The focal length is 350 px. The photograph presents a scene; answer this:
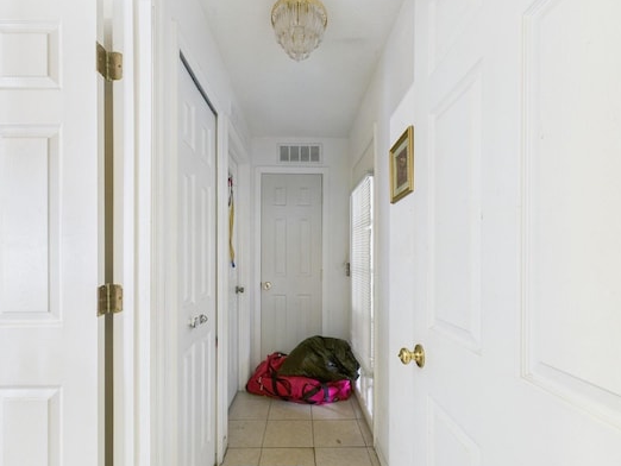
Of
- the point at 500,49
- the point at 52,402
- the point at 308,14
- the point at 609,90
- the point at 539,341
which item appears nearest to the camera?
the point at 609,90

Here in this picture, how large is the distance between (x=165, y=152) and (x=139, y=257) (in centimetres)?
39

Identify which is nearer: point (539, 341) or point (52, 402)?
point (539, 341)

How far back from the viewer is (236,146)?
280cm

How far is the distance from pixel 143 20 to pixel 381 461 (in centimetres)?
238

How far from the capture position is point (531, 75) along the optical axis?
0.59m

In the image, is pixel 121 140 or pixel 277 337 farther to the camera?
pixel 277 337

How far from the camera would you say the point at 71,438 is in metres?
1.04

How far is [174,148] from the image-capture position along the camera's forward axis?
4.41ft

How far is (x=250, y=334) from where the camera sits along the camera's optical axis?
136 inches

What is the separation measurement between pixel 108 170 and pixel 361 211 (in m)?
2.13

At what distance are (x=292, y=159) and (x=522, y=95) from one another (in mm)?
3084

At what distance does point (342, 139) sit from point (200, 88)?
6.78 ft

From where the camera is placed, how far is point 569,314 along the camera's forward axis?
20.1 inches

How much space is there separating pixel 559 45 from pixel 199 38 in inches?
62.6

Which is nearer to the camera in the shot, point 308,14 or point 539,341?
point 539,341

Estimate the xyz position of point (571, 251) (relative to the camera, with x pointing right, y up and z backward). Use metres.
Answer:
(0.37, -0.03, -0.51)

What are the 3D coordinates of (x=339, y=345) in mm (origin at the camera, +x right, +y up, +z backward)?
(269, -1047, -3257)

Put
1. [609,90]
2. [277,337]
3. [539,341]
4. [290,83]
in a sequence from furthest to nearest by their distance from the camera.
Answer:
[277,337] → [290,83] → [539,341] → [609,90]

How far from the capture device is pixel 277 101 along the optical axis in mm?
2785

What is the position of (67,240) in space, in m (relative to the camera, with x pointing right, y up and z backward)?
(-0.74, -0.02, -1.07)

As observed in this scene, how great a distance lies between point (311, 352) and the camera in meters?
3.14

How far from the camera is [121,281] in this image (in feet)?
3.73
